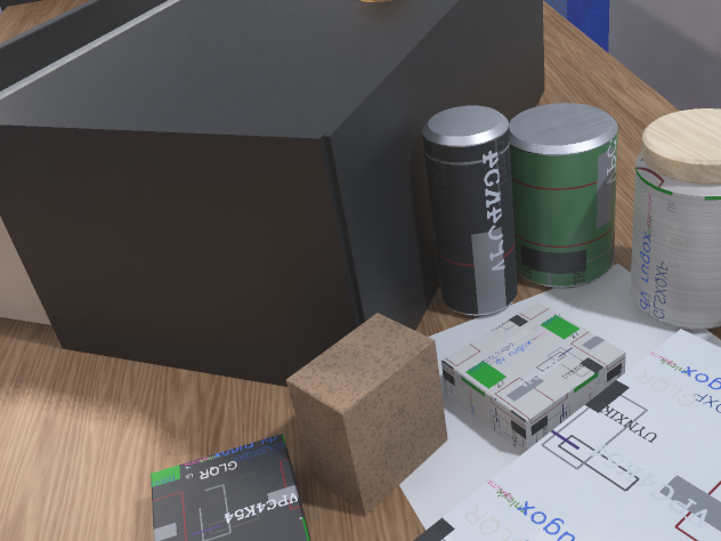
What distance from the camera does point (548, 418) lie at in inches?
16.86

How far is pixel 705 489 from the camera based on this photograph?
1.195 ft

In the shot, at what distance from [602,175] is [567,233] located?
44 millimetres

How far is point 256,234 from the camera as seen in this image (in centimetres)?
44.6

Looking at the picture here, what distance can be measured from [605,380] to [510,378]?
5.5 centimetres

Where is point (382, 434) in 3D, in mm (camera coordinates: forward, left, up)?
(404, -11, -83)

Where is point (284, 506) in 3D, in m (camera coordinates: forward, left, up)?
(0.395, 0.037, -0.116)

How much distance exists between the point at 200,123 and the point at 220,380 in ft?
0.59

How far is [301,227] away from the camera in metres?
0.43

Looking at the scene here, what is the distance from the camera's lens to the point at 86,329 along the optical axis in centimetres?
56.0

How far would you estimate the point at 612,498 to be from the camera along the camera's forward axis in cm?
36.9

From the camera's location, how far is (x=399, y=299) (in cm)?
50.6

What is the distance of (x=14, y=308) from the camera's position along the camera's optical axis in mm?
605

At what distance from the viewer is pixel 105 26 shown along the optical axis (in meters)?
0.76

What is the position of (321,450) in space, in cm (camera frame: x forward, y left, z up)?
(41.5, 2.0, -9.3)
